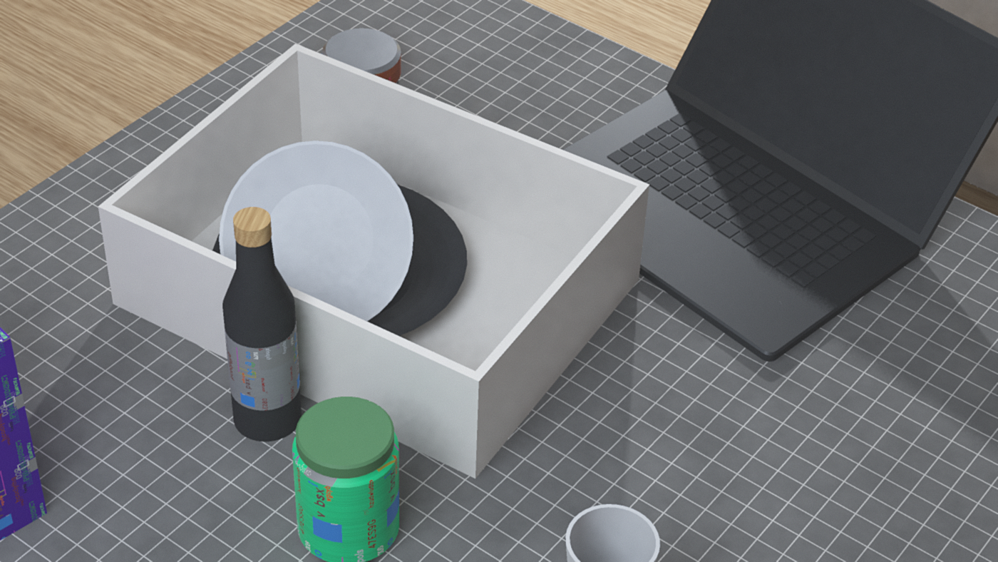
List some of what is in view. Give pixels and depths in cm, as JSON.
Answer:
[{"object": "plate", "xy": [328, 223], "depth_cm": 168.5}, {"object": "laptop", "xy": [802, 156], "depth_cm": 187.3}]

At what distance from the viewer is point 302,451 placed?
56.27 inches

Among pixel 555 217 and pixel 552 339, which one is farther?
pixel 555 217

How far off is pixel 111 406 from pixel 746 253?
0.621m

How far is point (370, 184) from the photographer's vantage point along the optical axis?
1.673 m

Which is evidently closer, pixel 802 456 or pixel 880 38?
pixel 802 456

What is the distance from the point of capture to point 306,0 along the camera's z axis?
10.466 feet

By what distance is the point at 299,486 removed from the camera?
1456mm

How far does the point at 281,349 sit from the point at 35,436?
9.58 inches

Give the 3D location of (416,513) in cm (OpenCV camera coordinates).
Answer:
(-6.9, 19.6, 154.2)

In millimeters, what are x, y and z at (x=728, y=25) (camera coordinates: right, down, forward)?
(242, -270, 1930)

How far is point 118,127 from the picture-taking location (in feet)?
9.554

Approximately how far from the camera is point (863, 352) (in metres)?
1.701

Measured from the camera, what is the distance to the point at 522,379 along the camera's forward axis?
158.2 centimetres

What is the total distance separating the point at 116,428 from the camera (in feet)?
5.254

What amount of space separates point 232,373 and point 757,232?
0.555m

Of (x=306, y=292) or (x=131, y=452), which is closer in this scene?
(x=131, y=452)

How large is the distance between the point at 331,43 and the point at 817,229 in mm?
562
